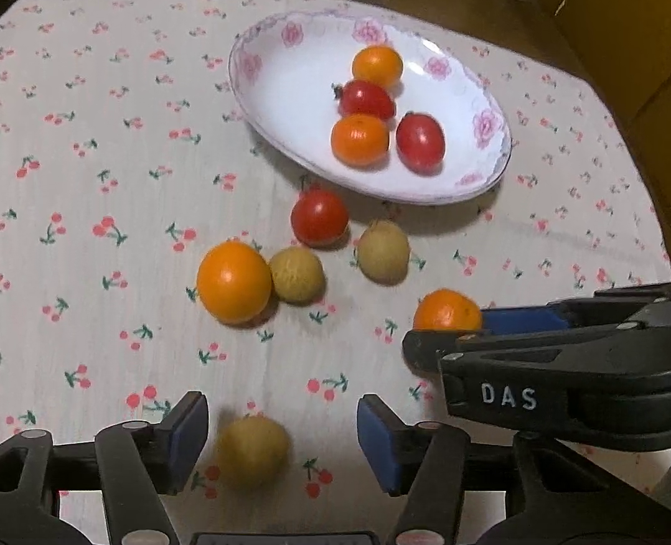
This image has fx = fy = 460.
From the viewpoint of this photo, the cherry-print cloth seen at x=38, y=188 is 8.3 inches away.
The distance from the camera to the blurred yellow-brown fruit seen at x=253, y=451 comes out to 6.5 inches.
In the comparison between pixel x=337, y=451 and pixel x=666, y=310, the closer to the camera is pixel x=666, y=310.
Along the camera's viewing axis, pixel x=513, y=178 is 12.6 inches out.
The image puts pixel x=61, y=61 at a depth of 10.3 inches.
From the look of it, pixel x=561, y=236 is 12.0 inches from the camera.
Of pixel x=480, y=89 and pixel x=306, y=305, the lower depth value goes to pixel x=306, y=305.
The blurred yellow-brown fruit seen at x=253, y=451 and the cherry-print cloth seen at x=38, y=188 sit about 7.0 inches from each other.
